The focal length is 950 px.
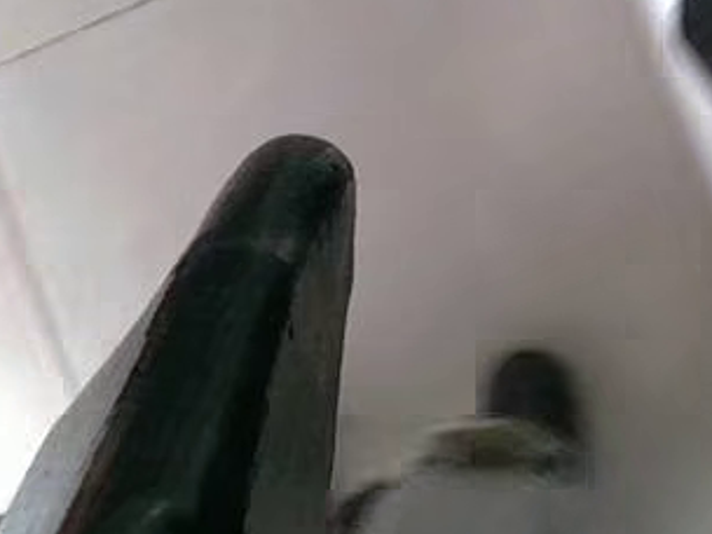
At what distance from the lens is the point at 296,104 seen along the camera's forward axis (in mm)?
647

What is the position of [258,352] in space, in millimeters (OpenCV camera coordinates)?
(-6, 6, 67)

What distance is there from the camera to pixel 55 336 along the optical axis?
709mm

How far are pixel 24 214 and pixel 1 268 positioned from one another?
4.3 cm

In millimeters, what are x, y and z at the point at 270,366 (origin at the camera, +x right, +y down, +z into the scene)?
(-6, 7, 68)

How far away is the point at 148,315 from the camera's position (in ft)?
0.25

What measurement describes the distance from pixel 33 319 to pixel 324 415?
0.67 meters

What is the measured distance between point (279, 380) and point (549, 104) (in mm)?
563

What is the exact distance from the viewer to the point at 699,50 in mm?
295

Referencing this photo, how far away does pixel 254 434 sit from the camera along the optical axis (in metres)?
0.06

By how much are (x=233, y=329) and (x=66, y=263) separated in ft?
2.17

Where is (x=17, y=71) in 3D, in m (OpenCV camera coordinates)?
(-0.240, -0.141, 0.691)

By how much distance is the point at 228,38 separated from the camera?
652 mm

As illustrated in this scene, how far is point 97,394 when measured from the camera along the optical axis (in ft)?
0.23

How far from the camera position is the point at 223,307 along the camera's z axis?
0.07 metres

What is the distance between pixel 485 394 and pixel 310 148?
54.5 cm

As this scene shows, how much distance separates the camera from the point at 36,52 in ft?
2.25
